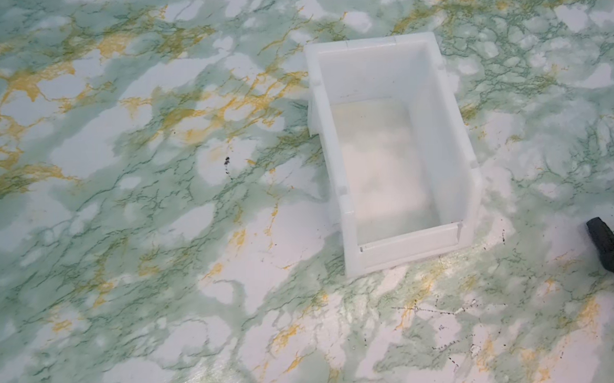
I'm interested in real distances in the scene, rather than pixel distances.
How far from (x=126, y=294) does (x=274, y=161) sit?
168 mm

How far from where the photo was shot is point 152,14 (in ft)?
1.324

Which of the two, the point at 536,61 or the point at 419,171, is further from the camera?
the point at 536,61

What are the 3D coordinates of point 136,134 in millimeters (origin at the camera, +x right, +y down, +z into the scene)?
(-156, -48, 360)

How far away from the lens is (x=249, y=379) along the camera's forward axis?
29.3 cm

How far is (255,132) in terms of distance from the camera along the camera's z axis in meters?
0.365

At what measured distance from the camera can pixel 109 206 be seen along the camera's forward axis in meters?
0.338

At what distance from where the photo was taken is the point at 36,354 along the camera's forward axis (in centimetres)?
29.9

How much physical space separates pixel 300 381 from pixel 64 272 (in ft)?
0.706

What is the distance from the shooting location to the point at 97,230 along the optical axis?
33.0 centimetres

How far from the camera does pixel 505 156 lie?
36.6 centimetres

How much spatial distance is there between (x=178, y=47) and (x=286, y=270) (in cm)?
24.2

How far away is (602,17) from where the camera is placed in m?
0.439

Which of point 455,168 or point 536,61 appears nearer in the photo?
point 455,168

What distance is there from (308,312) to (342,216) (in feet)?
0.329

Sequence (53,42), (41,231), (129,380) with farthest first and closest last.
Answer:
(53,42) → (41,231) → (129,380)

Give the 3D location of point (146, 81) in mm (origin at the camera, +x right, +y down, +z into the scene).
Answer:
(-153, -99, 378)

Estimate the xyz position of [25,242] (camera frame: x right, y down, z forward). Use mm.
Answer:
(-230, 42, 326)

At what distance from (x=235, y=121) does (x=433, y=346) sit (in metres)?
0.277

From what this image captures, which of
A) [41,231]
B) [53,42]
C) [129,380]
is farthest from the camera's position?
[53,42]

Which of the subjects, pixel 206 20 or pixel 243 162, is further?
pixel 206 20

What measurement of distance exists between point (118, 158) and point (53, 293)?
118 millimetres

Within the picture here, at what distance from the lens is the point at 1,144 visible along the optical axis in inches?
13.86
